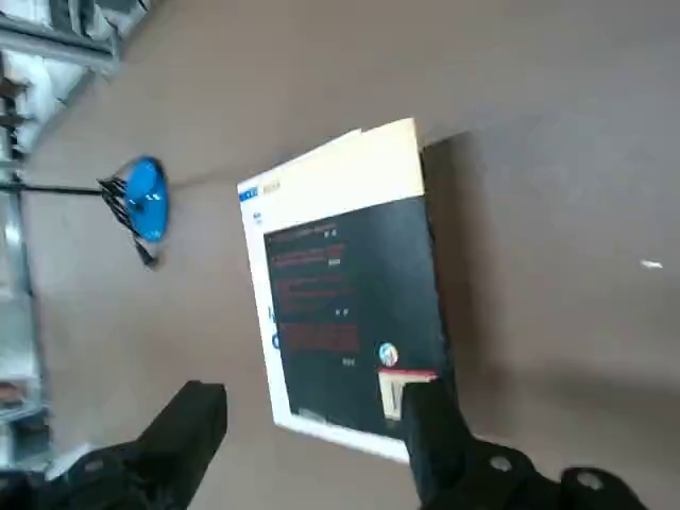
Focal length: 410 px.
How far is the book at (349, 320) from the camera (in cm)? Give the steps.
Real span ≈ 23.2 cm
Endpoints: (324, 145), (368, 452)
Span in the image = √((368 − 324)² + (452 − 145)²) = 310 px
Distance = focal length × real span / span in the image = 410 × 23.2 / 310 = 30.7 cm
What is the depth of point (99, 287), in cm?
96.0
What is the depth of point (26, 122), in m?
1.433
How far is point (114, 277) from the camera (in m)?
0.874
